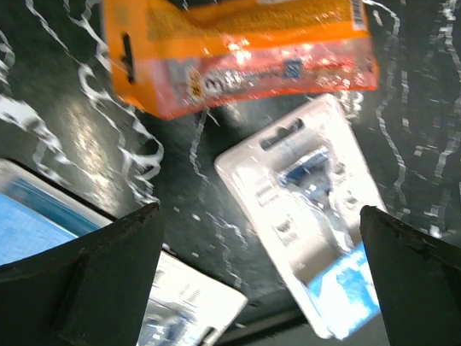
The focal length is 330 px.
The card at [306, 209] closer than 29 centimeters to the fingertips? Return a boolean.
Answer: true
